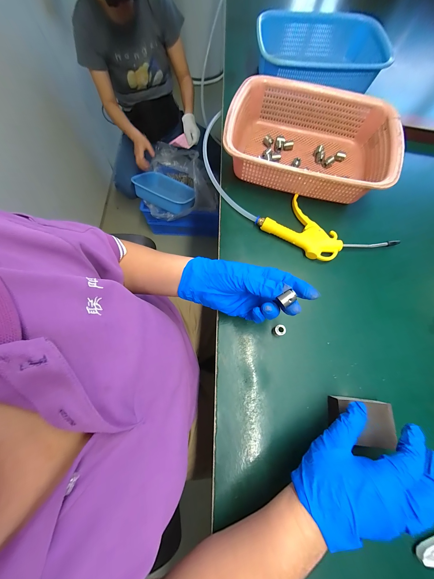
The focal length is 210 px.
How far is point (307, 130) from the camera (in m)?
0.347
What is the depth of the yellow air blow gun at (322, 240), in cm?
36.4
